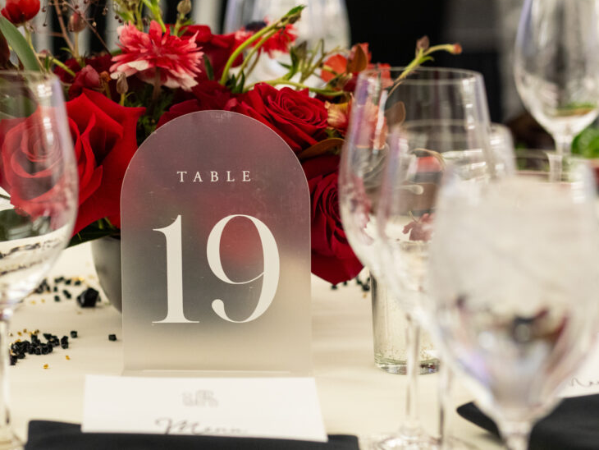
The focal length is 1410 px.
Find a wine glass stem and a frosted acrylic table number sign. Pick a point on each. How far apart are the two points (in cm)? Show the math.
Wine glass stem: pixel (2, 374), depth: about 77.6 cm
Frosted acrylic table number sign: pixel (215, 250), depth: about 90.4 cm
Difference in the image plane: about 13.3 cm
Depth difference = 90.4 - 77.6 = 12.8 cm
Straight-line distance = sqrt(difference in the image plane^2 + depth difference^2) = sqrt(13.3^2 + 12.8^2) = 18.5 cm
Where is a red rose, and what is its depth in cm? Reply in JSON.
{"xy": [101, 153], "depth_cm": 91.6}
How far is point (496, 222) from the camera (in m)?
0.666
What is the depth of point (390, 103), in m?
0.806
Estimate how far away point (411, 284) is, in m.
0.761
